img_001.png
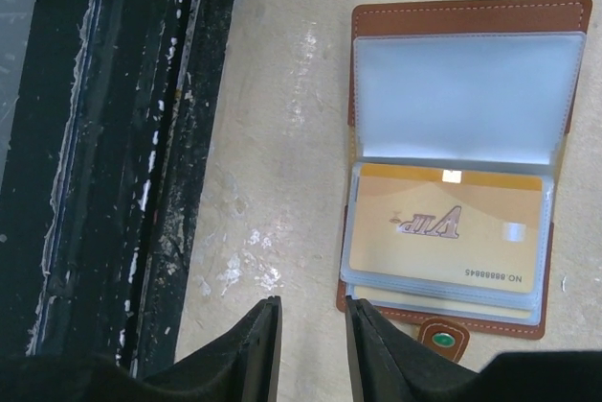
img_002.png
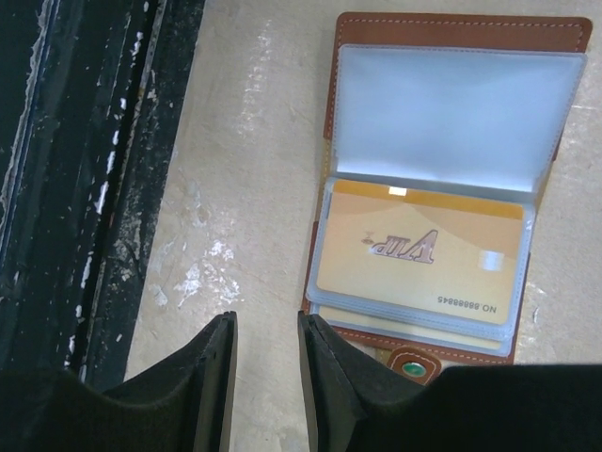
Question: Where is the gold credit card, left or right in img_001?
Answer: right

